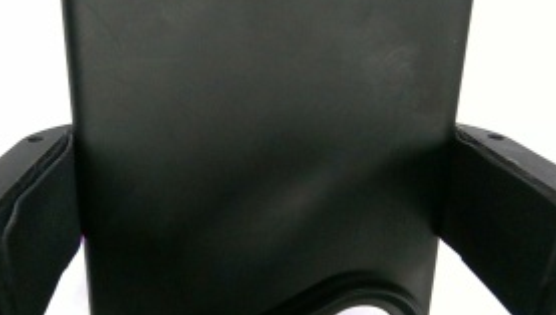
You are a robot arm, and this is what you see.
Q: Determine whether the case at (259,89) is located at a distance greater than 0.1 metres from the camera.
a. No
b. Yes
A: a
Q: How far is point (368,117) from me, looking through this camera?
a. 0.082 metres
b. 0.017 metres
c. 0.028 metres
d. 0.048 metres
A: a
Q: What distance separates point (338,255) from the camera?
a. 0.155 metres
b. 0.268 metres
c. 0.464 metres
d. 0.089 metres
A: d
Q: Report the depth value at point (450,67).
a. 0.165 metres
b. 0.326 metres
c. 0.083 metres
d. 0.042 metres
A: c
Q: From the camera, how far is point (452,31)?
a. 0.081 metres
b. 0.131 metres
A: a
